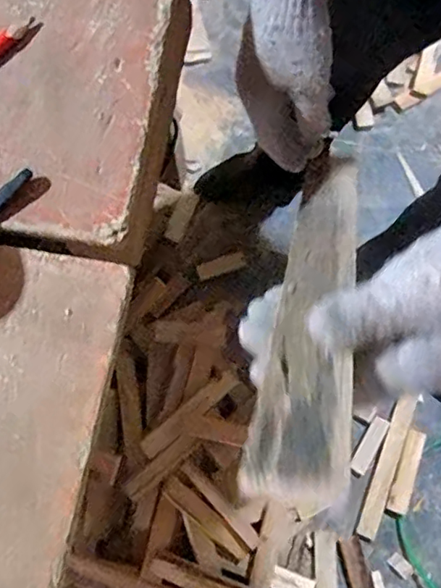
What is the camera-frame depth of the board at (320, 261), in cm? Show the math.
Opposite edges: (320, 153), (290, 509)
Physical size parallel to the image plane ≈ 22.0 cm
Size in the image = √((320 - 290)² + (509 - 153)²) = 357 px
Focal length ≈ 550 px
Depth = focal length × physical size / size in the image = 550 × 22.0 / 357 = 33.9 cm
